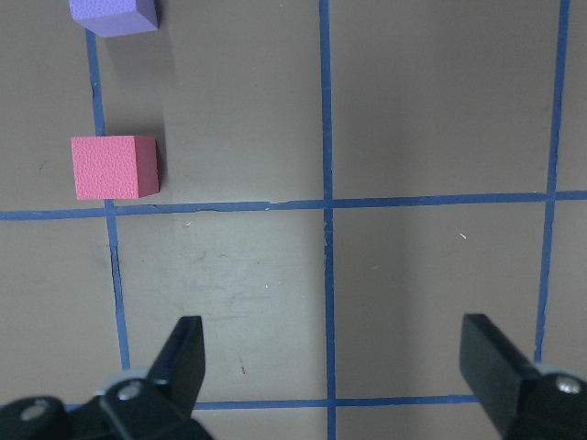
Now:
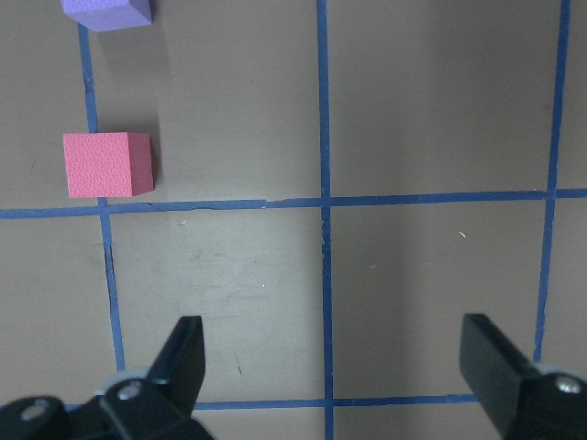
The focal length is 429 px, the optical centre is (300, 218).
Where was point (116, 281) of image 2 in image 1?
[122, 282]
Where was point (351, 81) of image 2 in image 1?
[353, 85]
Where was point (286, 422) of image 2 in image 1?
[289, 421]
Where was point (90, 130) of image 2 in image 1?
[97, 133]
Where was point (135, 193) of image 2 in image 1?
[141, 195]
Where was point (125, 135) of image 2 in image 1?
[131, 138]
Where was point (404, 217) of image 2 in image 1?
[406, 219]
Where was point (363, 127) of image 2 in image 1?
[365, 130]
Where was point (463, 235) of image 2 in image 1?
[464, 236]
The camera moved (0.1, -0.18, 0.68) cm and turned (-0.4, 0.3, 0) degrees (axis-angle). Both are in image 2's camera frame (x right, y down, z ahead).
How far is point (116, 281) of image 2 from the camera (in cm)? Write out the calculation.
Same point in image 1: (122, 282)
Lens distortion: small
Without the rotation = (122, 282) rotated by (0.4, -0.3, 0) degrees = (120, 279)
Shift in x = 120 − 116 = 4 px, too small to triangulate
Depth ≈ 47.7 cm
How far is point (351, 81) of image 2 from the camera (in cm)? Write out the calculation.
Same point in image 1: (353, 85)
Lens distortion: small
Without the rotation = (353, 85) rotated by (0.4, -0.3, 0) degrees = (351, 82)
Shift in y = 82 − 81 = 1 px, too small to triangulate
Depth ≈ 43.7 cm
